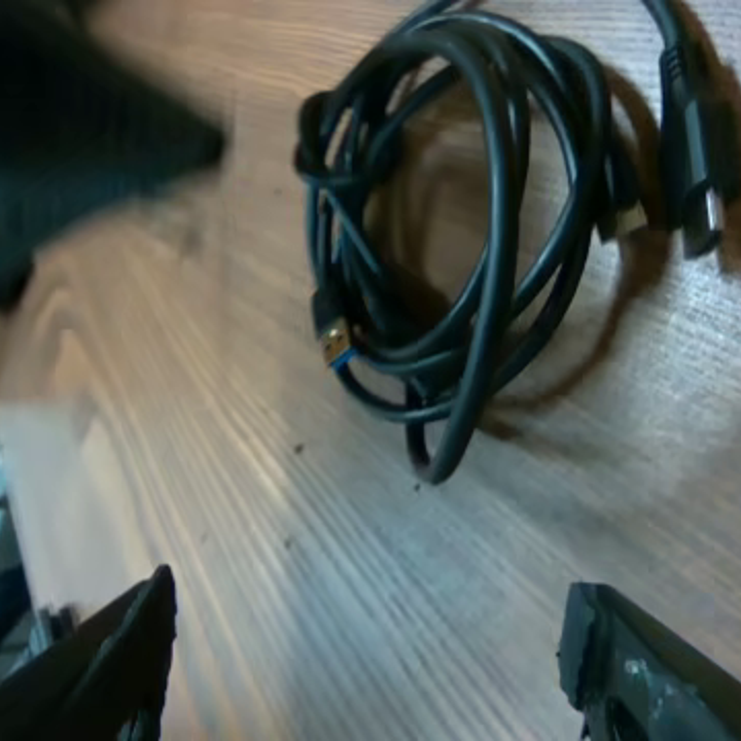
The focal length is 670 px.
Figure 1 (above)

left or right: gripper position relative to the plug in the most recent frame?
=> Left.
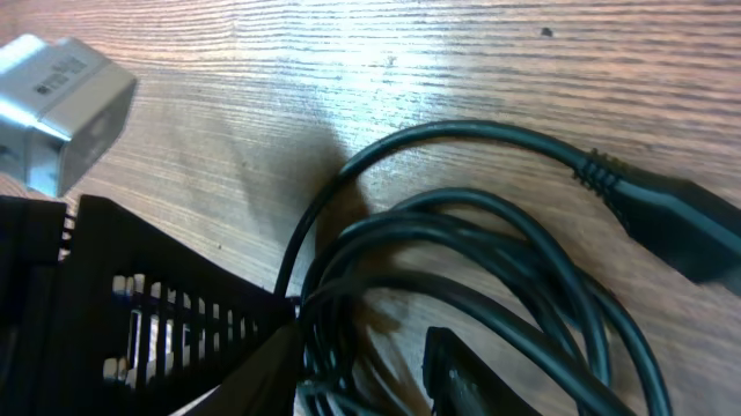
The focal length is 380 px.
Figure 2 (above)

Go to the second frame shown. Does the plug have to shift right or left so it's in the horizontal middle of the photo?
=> Left.
